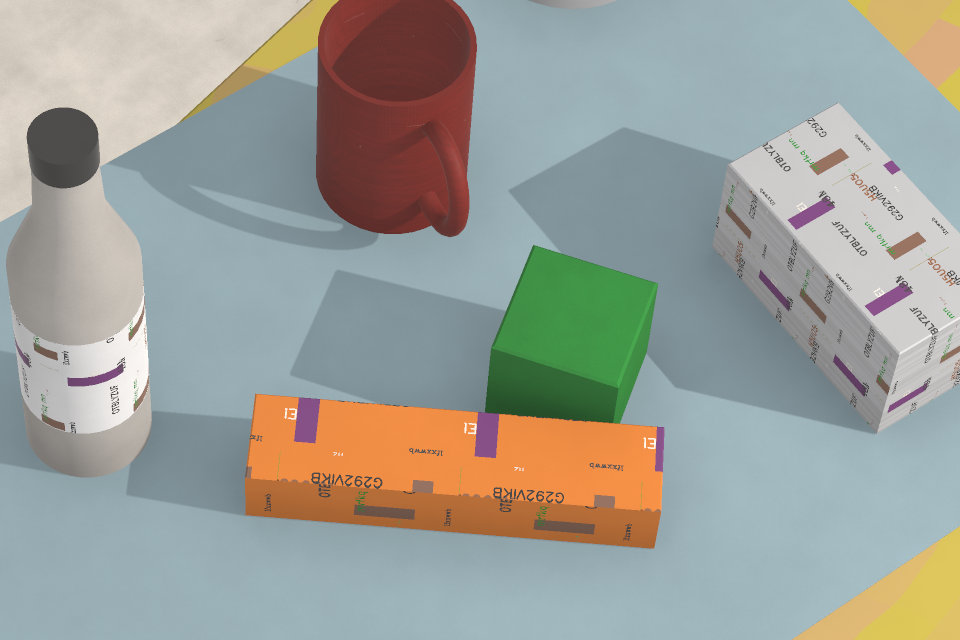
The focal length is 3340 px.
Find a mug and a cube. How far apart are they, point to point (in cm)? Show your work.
Mug: pixel (389, 141), depth ≈ 160.3 cm
Cube: pixel (570, 340), depth ≈ 156.3 cm
Offset across the image ≈ 12.8 cm
Depth offset = 160.3 - 156.3 = 4.0 cm
Straight-line distance = sqrt(offset across the image^2 + depth offset^2) = sqrt(12.8^2 + 4.0^2) = 13.4 cm
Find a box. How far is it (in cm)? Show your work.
Position in the image: (454, 471)
Edge pixels: (248, 454), (661, 488)
Size in the image = sqrt((661 - 248)^2 + (488 - 454)^2) = 414 px
True size ≈ 19.3 cm
Depth = focal length * true size / size in the image = 3340 * 19.3 / 414 = 155.7 cm
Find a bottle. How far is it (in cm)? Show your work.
Position in the image: (78, 308)
Edge pixels: (10, 297), (143, 287)
Size in the image = sqrt((143 - 10)^2 + (297 - 287)^2) = 133 px
True size ≈ 5.8 cm
Depth = focal length * true size / size in the image = 3340 * 5.8 / 133 = 145.7 cm
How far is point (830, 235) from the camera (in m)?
1.593
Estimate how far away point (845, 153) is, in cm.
162.0
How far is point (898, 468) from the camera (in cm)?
160.7
